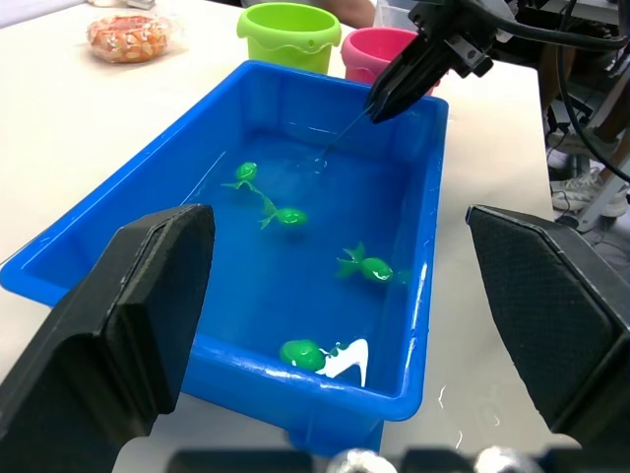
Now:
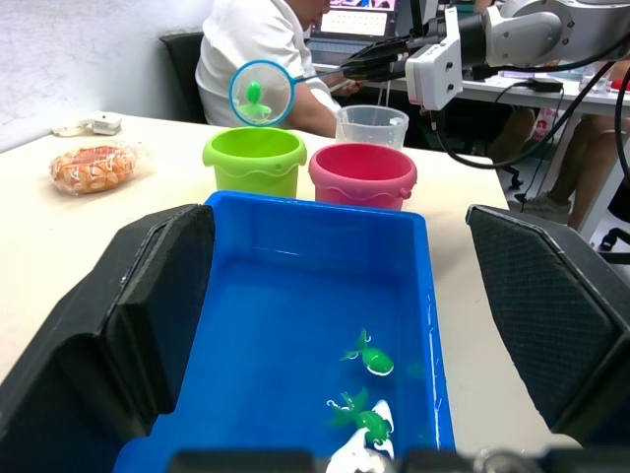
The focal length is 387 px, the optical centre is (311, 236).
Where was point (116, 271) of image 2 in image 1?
on the gripper
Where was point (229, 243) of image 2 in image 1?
[257, 115]
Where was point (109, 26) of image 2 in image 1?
out of view
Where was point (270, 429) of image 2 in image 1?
[278, 266]
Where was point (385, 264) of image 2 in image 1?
[404, 150]
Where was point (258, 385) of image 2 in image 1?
[272, 234]
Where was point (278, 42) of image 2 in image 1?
out of view
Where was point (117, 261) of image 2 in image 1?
on the gripper
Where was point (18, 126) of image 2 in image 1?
out of view
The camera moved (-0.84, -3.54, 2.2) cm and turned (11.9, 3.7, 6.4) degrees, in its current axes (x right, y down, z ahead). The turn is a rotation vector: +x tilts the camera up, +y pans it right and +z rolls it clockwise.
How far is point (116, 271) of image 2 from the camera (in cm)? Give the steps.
In image 1: it moves with the camera, so can't triangulate
Depth ≈ 6.2 cm
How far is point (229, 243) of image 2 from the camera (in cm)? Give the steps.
In image 1: (257, 115)
Lens distortion: small
Corrected for the turn = (257, 115) rotated by (-11.9, -3.7, -6.4) degrees = (225, 206)
Parallax in y = 206 - 243 = -37 px
Pixels from centre = 206 - 236 = -30 px
Depth = (focal length · move down - pixels from centre · move ahead) / parallax = (387 · (-3.54) - (-30) · 2.2) / (-37) = (-1369.98 - (-66)) / (-37) = -1303.98 / (-37) = 35.2 cm
